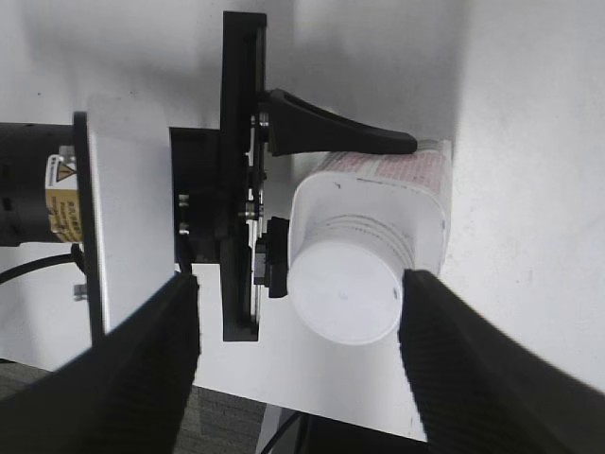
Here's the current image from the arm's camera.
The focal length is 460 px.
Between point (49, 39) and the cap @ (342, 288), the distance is 0.26 m.
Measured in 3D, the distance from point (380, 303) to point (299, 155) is 0.14 m.
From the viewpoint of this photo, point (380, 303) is 0.14 m away.
